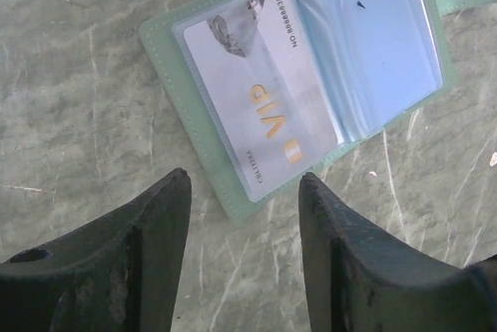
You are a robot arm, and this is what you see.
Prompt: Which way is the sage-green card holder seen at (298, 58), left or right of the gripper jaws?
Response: right

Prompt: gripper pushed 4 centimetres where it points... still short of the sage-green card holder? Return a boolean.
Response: true

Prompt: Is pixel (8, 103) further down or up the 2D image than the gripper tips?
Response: up

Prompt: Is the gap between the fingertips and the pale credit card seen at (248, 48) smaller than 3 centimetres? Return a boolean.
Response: false

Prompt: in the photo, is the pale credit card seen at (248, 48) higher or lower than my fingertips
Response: higher

